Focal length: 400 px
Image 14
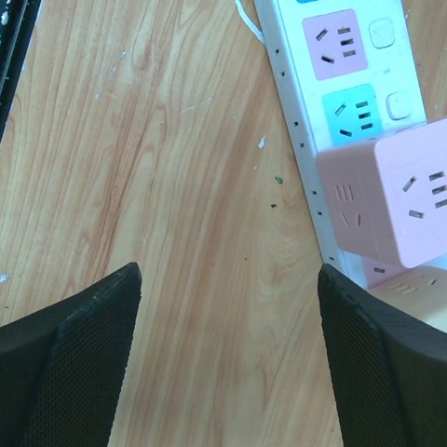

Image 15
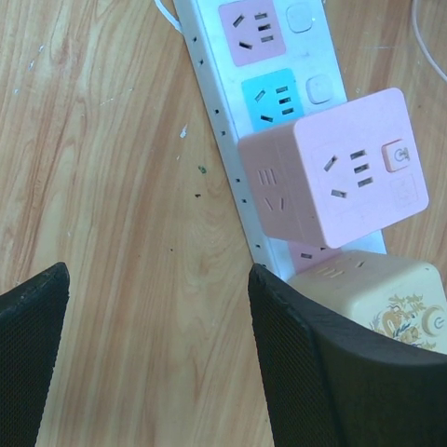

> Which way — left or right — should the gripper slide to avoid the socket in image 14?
left
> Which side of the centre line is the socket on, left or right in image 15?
right
